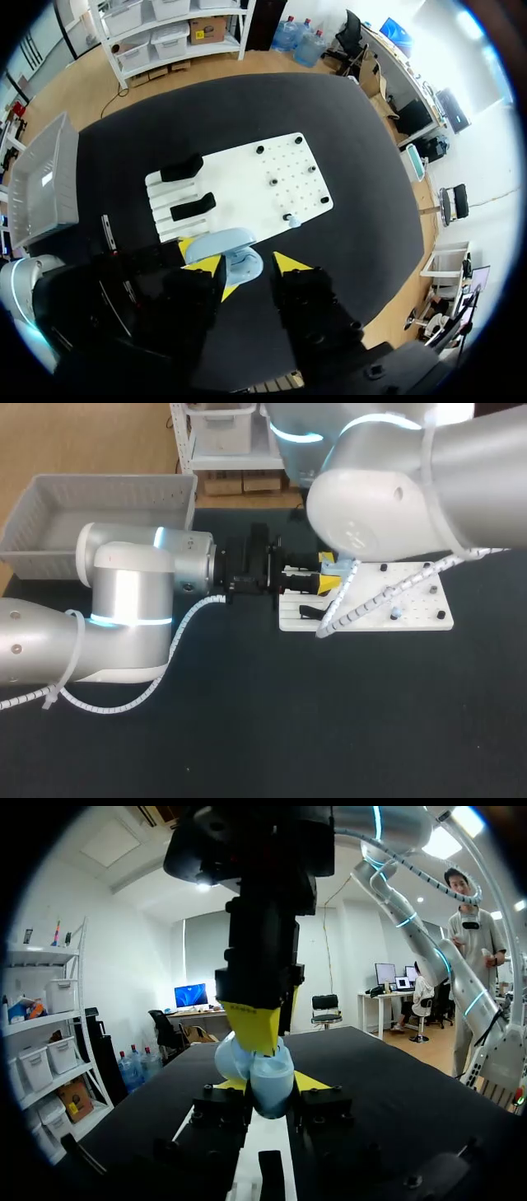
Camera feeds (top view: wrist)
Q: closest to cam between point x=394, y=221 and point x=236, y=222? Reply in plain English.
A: Comparing how far point x=394, y=221 and point x=236, y=222 are from the camera, the nearer is point x=236, y=222.
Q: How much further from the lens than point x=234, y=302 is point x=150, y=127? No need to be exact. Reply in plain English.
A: The front-to-back separation from point x=234, y=302 back to point x=150, y=127 is 0.04m.
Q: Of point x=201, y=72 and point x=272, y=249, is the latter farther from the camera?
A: no
